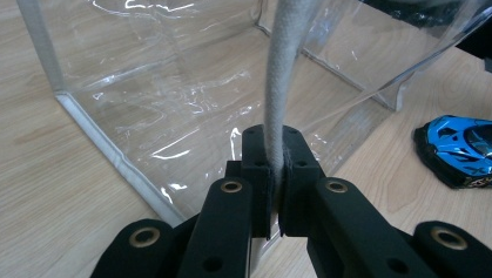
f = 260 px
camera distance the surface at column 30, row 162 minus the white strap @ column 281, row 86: 0.09 metres
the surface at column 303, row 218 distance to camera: 0.08 metres
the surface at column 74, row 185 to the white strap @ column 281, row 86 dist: 0.16 metres
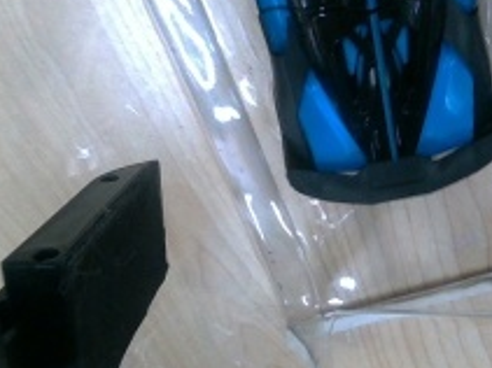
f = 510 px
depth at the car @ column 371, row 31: 0.14 metres
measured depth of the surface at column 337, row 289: 0.22 metres
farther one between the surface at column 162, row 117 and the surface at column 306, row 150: the surface at column 162, row 117
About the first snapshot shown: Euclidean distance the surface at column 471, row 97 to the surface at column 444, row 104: 0.05 metres
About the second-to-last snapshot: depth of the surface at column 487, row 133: 0.23 metres
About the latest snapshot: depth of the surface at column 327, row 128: 0.15 metres
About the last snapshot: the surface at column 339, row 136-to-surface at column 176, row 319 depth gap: 0.08 metres
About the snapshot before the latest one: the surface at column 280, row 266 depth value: 0.16 metres
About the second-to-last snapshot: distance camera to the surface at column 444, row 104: 0.29 metres
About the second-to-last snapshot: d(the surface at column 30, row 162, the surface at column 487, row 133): 0.37 metres
